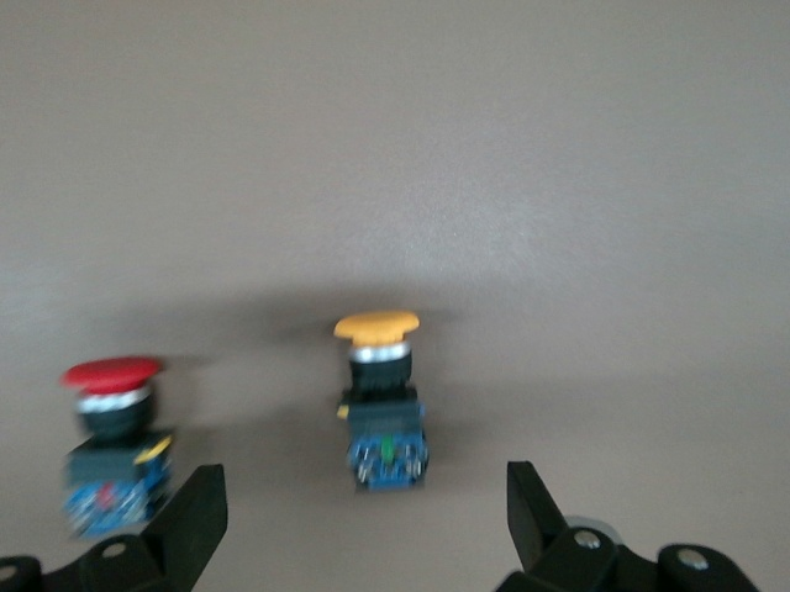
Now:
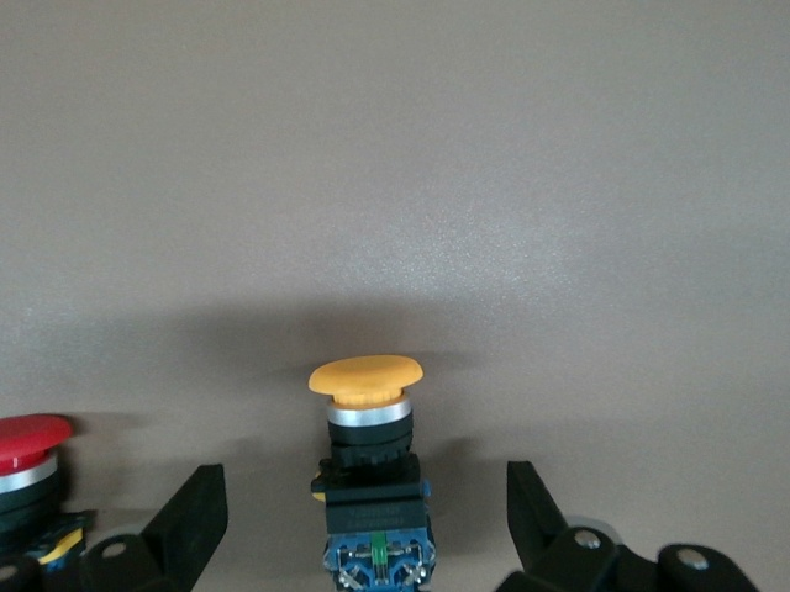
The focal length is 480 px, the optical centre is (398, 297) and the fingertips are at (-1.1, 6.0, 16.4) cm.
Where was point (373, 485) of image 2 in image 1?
[382, 401]
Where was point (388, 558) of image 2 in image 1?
[393, 457]
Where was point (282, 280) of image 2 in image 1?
[311, 256]
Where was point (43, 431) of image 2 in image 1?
[134, 370]
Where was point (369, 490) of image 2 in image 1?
[379, 405]
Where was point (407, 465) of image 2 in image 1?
[408, 389]
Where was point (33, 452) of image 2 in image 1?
[129, 383]
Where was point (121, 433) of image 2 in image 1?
[192, 370]
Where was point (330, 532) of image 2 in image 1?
[351, 436]
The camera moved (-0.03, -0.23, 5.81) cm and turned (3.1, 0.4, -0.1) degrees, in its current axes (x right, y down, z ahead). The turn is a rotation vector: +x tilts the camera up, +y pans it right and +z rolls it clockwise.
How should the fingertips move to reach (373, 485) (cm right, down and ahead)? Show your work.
Same point in image 1: (382, 401)
Lens distortion: small
Corrected for the turn = (382, 401) rotated by (-3.1, -0.4, 0.1) degrees = (378, 429)
Parallax in y = 429 - 485 = -56 px
Pixels from centre = 429 - 297 = 132 px
Depth = (focal length × move down - pixels from centre × move ahead) / parallax = (480 × (-0.23) - 132 × 5.81) / (-56) = (-110.4 - 766.92) / (-56) = -877.32 / (-56) = 15.7 cm
Right of the camera = (x - centre x) × depth / focal length = (373 - 398) × 15.7 / 480 = -0.8 cm
Down from the camera = (y - centre y) × depth / focal length = (485 - 297) × 15.7 / 480 = 6.1 cm
From the fingertips = (right, down, depth) - fingertips = (-0.8, 6.1, 15.7) - (-1.1, 6.0, 16.4) = (0.3, 0.1, -0.7) cm
If I closed now, would that point be between the fingertips? yes
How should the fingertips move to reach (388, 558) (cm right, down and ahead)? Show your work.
Same point in image 1: (393, 457)
Lens distortion: small
Corrected for the turn = (393, 457) rotated by (-3.1, -0.4, 0.1) degrees = (389, 486)
Parallax in y = 486 - 558 = -72 px
Pixels from centre = 486 - 297 = 189 px
Depth = (focal length × move down - pixels from centre × move ahead) / parallax = (480 × (-0.23) - 189 × 5.81) / (-72) = (-110.4 - 1098.09) / (-72) = -1208.49 / (-72) = 16.8 cm
Right of the camera = (x - centre x) × depth / focal length = (388 - 398) × 16.8 / 480 = -0.3 cm
Down from the camera = (y - centre y) × depth / focal length = (558 - 297) × 16.8 / 480 = 9.1 cm
From the fingertips = (right, down, depth) - fingertips = (-0.3, 9.1, 16.8) - (-1.1, 6.0, 16.4) = (0.8, 3.1, 0.4) cm
If I closed now, would that point be between the fingertips? no
